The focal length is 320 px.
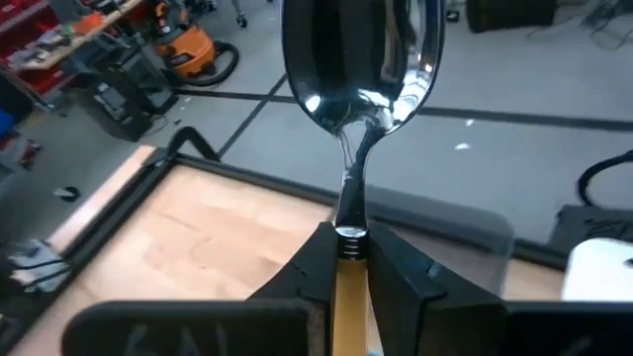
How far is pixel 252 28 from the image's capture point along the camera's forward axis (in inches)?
137.35

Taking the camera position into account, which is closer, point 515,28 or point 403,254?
point 403,254

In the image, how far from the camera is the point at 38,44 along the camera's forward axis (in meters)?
2.623

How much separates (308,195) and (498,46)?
78.65 inches

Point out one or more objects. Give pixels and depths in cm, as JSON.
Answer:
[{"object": "orange-handled spoon", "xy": [358, 59], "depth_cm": 9.7}]

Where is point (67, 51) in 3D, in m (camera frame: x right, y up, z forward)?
(-1.889, 0.975, 2.401)

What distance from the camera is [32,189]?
2782 mm

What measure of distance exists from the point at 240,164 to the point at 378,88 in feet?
6.625

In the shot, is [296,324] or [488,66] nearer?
[296,324]

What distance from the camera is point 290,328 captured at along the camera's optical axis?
3.6cm

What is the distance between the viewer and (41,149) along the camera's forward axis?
128.82 inches

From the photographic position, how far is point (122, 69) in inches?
101.36

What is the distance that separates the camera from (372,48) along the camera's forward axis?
3.78 inches

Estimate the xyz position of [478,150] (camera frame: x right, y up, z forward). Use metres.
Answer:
(0.763, 0.143, 1.521)

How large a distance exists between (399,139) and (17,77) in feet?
13.771

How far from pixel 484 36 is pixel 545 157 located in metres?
1.079

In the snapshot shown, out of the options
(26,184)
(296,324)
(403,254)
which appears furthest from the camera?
(26,184)

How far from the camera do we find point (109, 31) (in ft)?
9.398
